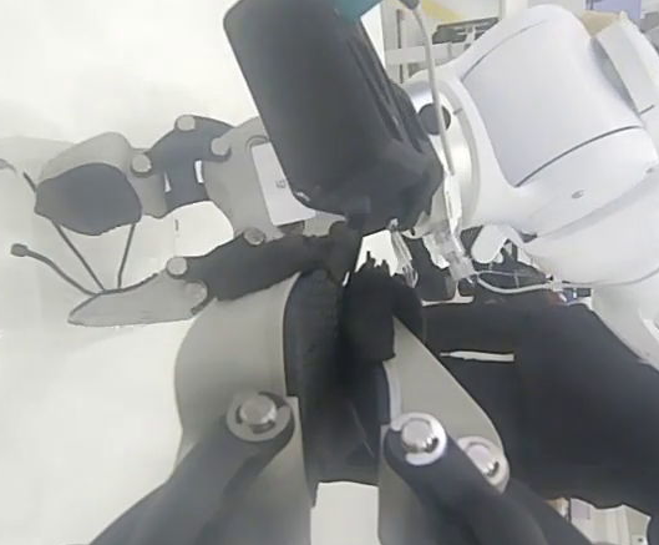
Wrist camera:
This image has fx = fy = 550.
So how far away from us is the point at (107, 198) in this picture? 25.2 centimetres.
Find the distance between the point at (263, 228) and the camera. 24.6 centimetres, roughly.
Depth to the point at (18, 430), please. The point at (18, 430) sits about 28.0 centimetres away.
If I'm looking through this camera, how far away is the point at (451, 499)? Somewhere near 7.9 centimetres.
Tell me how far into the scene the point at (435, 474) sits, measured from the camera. About 8.2 centimetres from the camera.
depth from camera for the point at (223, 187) The camera is 25.4 centimetres from the point at (223, 187).
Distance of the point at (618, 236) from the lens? 31.1 centimetres, roughly.
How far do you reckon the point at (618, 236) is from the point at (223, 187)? 22.1 centimetres or so.
